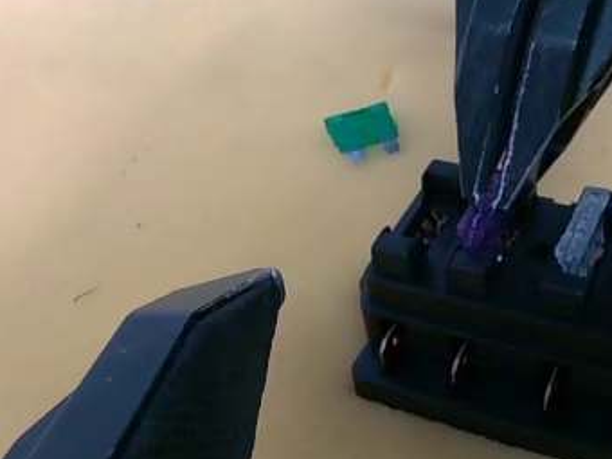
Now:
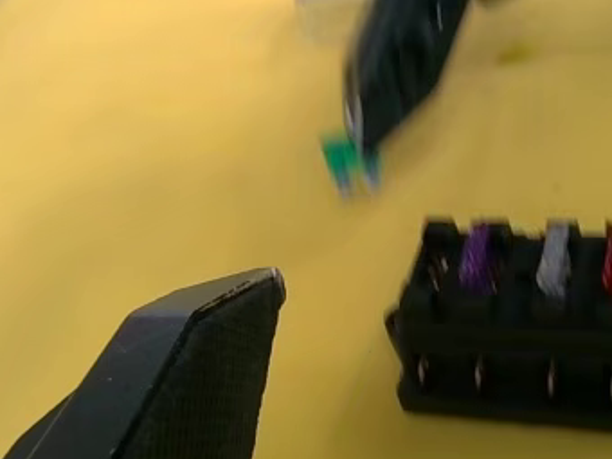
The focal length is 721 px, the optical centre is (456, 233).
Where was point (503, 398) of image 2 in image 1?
[483, 402]
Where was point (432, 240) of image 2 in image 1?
[434, 185]
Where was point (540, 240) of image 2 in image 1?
[570, 206]
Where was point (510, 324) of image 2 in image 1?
[510, 308]
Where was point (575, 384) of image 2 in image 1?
[581, 402]
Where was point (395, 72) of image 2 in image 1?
moved
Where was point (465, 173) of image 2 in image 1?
hidden
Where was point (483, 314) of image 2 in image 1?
[477, 286]
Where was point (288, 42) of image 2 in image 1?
out of view
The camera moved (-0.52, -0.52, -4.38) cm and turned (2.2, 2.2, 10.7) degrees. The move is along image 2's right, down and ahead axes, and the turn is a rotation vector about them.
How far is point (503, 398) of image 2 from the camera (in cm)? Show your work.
In image 1: (483, 402)
Lens distortion: small
With the camera's turn undone = (483, 402) rotated by (-2.2, -2.2, -10.7) degrees = (489, 426)
Parallax in y = 426 - 398 = 28 px
Pixels from centre = 426 - 233 = 193 px
Depth = (focal length × move down - pixels from centre × move ahead) / parallax = (721 × (-0.52) - 193 × (-4.38)) / 28 = (-374.92 - (-845.34)) / 28 = 470.42 / 28 = 16.8 cm
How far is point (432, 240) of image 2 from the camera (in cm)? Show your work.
In image 1: (434, 185)
Lens distortion: small
With the camera's turn undone = (434, 185) rotated by (-2.2, -2.2, -10.7) degrees = (400, 220)
Parallax in x = 400 - 432 = -32 px
Pixels from centre = 400 - 456 = -56 px
Depth = (focal length × move right - pixels from centre × move ahead) / parallax = (721 × (-0.52) - (-56) × (-4.38)) / (-32) = (-374.92 - 245.28) / (-32) = -620.2 / (-32) = 19.4 cm
